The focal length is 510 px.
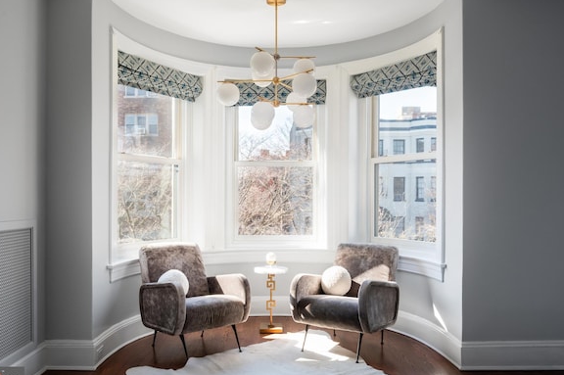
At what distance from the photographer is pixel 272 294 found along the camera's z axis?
499cm

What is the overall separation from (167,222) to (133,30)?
1.77 meters

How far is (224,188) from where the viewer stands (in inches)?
200

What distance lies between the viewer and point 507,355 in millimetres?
3598

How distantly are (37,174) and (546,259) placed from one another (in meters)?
3.55

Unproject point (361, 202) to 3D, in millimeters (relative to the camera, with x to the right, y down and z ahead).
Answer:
(783, 144, 5003)

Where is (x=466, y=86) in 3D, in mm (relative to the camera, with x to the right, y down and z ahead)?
(1305, -714, 3607)

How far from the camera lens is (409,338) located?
171 inches

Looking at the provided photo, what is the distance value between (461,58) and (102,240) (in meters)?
2.91

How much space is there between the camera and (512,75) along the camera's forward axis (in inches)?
142

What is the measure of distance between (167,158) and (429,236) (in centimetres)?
248

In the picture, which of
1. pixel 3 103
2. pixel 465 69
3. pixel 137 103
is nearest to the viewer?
pixel 3 103

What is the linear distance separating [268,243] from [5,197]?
2696 millimetres

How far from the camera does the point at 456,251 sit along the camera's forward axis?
146 inches

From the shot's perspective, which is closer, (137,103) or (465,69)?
(465,69)

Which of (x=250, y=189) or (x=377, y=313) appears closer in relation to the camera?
(x=377, y=313)

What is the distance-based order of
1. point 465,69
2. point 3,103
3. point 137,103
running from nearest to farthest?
point 3,103
point 465,69
point 137,103

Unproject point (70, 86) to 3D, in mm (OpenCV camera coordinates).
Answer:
(-1487, -707, 3513)

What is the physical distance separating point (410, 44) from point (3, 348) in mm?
3812

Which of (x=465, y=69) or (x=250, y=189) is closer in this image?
(x=465, y=69)

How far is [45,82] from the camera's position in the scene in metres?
3.49

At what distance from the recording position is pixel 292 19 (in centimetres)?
426

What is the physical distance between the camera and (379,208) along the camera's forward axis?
4917mm
